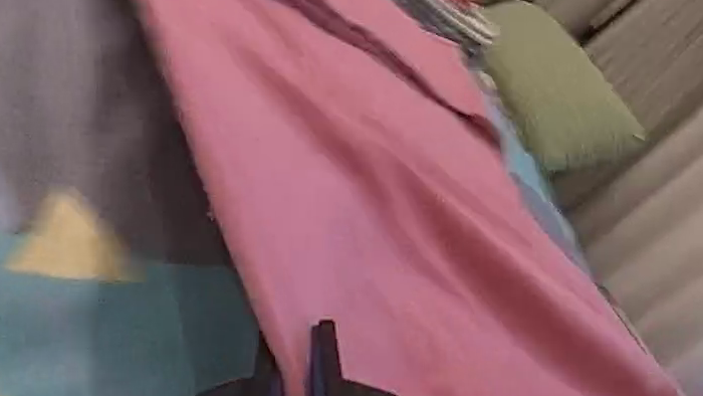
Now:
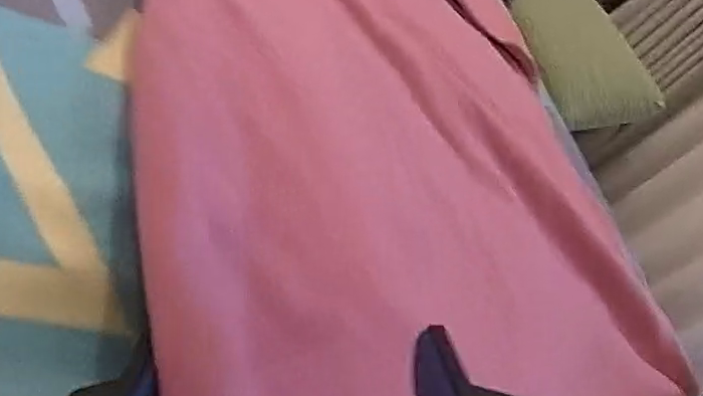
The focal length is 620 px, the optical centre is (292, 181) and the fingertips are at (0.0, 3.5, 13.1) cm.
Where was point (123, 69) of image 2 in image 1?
[54, 261]
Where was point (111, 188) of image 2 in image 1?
[43, 395]
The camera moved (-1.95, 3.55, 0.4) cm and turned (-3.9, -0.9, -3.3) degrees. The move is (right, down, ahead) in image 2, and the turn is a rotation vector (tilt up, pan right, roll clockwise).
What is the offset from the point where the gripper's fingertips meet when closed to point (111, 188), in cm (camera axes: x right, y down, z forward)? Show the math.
Same point in image 1: (43, 395)
Lens distortion: too large to triangulate
Depth by eye ≈ 12.9 cm
Right of the camera = (x − centre x) × depth ÷ focal length = (111 − 292) × 12.9 ÷ 620 = -3.8 cm
Down from the camera = (y − centre y) × depth ÷ focal length = (188 − 181) × 12.9 ÷ 620 = 0.1 cm
Offset = (right, down, depth) − fingertips = (-3.8, 0.1, 12.9) − (0.0, 3.5, 13.1) = (-3.8, -3.4, -0.2) cm
Between the fingers? no
